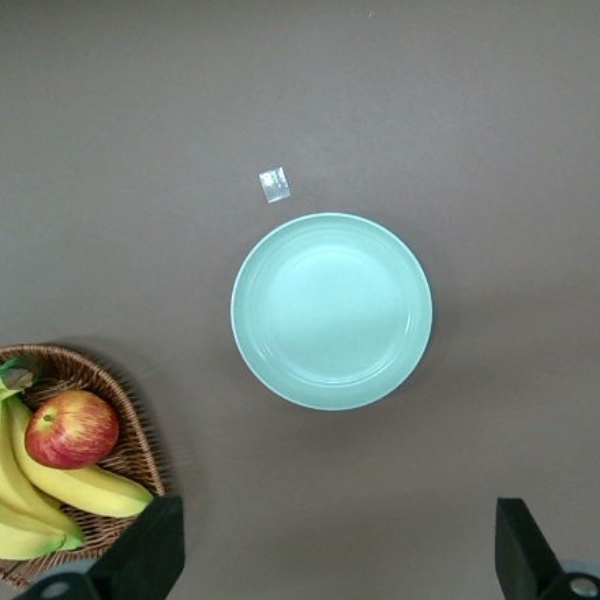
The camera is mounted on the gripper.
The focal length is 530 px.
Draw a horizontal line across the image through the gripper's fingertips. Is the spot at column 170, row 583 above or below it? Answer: below
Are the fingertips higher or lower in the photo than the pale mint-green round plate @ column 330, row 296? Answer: lower
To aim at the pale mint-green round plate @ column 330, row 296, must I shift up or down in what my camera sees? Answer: up
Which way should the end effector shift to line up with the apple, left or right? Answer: left
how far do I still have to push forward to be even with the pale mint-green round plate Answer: 381 millimetres
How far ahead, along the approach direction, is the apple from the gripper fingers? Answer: 312 millimetres
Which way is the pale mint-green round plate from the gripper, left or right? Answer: left
